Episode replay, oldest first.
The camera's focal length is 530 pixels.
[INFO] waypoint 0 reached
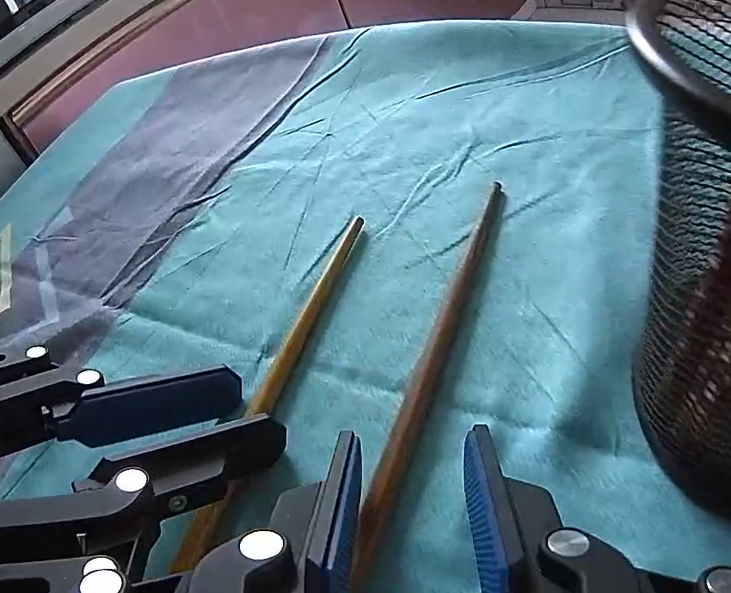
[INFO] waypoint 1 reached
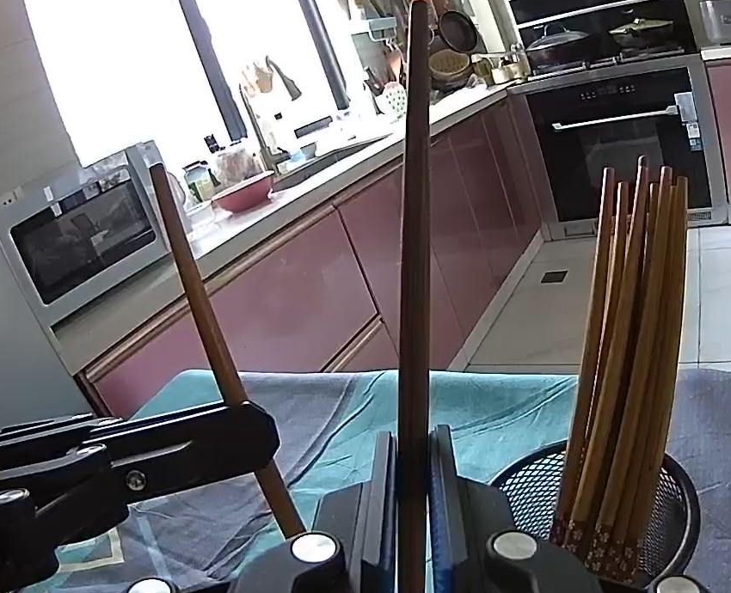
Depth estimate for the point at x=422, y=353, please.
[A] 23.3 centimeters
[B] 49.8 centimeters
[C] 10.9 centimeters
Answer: [C]
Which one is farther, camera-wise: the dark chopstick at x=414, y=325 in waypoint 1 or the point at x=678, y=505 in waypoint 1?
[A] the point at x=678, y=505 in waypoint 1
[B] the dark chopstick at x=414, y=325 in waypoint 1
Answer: [A]
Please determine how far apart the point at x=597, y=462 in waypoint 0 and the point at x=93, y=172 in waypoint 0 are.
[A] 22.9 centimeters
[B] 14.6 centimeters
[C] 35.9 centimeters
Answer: [C]
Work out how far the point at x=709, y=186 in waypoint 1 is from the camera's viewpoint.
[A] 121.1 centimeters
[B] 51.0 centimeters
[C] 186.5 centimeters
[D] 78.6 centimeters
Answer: [C]
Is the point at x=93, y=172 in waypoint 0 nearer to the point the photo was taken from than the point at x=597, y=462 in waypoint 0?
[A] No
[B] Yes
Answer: [A]
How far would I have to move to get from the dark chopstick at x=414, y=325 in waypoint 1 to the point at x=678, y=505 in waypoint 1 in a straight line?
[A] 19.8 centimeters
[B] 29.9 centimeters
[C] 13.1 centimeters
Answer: [C]
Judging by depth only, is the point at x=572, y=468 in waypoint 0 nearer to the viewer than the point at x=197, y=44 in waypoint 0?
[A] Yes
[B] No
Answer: [A]
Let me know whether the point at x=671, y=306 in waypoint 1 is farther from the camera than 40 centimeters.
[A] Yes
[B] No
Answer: [B]
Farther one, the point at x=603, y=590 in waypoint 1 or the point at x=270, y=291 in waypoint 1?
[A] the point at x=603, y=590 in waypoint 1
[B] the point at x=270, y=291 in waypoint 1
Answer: [B]
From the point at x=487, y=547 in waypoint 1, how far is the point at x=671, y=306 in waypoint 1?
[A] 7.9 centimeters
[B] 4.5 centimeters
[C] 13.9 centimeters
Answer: [C]
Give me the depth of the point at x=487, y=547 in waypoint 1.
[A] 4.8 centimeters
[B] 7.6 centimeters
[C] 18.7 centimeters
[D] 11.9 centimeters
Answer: [B]
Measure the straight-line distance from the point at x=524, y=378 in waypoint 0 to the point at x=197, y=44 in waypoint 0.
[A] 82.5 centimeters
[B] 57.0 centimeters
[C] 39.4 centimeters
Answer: [A]
